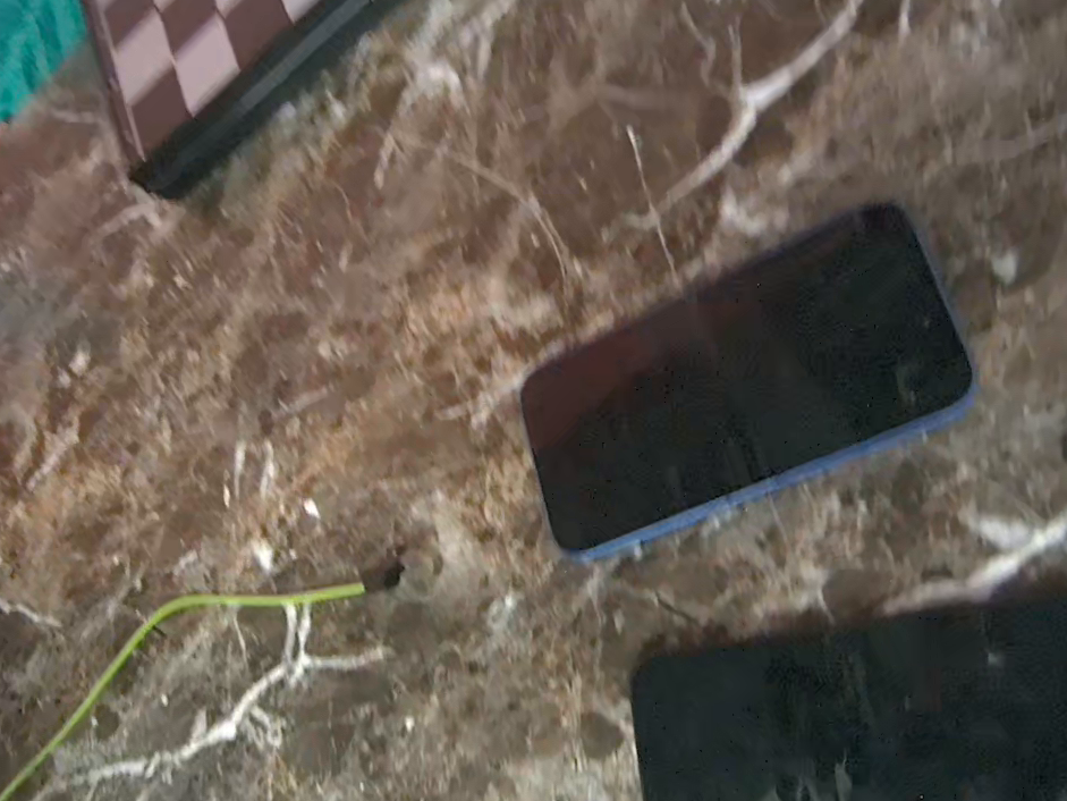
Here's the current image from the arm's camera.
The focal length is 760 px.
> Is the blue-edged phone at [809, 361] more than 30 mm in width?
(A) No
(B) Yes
(B) Yes
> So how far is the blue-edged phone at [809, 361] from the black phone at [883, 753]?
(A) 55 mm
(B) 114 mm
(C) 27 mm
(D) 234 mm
(B) 114 mm
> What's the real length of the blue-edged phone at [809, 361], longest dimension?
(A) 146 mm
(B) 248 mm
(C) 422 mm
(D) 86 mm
(A) 146 mm
